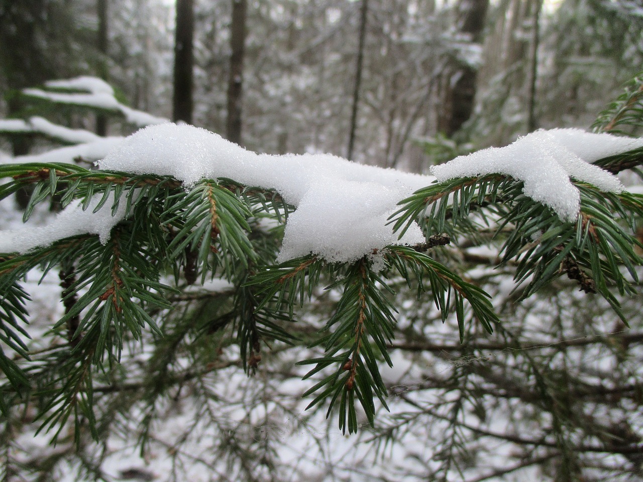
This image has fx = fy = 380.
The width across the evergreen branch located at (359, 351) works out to 3.4 centimeters.
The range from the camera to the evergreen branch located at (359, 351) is 17.9 centimeters.
